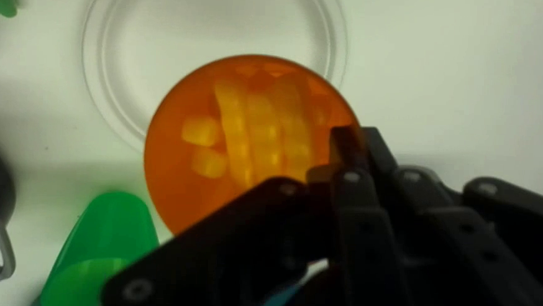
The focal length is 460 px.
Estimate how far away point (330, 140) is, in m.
0.161
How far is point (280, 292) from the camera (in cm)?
11.7
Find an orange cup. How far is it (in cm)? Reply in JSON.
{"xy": [247, 116], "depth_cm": 17.3}
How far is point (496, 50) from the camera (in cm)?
36.0
